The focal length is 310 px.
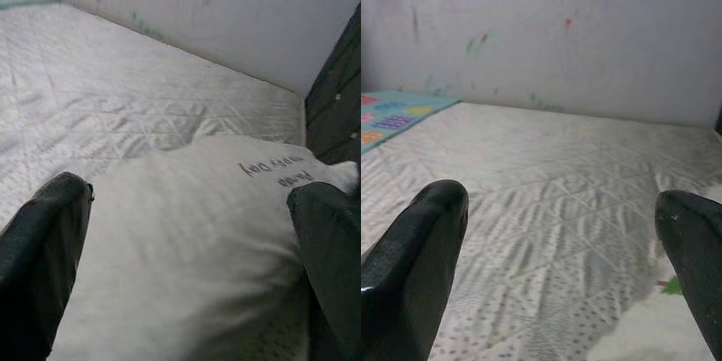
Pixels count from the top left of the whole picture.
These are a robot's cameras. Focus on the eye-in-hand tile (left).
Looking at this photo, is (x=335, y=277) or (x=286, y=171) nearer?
(x=335, y=277)

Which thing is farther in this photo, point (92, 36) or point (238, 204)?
point (92, 36)

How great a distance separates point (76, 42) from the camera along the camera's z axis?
3.499ft

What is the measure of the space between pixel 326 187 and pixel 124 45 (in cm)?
121.9

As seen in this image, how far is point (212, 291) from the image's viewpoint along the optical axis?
0.972ft

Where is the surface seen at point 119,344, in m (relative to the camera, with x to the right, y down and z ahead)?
(-0.051, 0.137, 0.255)

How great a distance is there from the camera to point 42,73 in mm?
843

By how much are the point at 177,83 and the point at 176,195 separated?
2.356 feet

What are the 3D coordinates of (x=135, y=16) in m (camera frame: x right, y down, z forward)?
(-0.194, -0.711, 1.317)

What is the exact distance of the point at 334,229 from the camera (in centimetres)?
7.9

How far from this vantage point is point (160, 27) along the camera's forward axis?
1.305 m

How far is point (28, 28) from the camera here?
105.1 centimetres

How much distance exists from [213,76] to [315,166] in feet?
2.468

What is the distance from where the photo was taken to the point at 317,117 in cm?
93.7

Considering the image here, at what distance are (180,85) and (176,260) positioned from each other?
807mm

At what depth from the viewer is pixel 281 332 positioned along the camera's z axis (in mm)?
438

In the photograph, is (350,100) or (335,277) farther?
(350,100)
